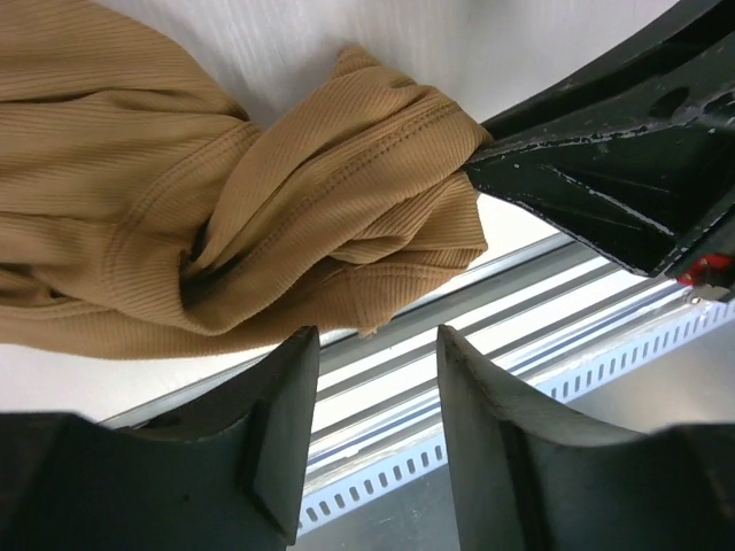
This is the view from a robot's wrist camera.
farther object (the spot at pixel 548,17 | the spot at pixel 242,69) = spot at pixel 548,17
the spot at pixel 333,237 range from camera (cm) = 15.1
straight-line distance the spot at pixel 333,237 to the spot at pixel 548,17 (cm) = 14.9
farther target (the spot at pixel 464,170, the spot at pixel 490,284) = spot at pixel 490,284
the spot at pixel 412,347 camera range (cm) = 27.1
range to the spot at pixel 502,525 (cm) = 7.1
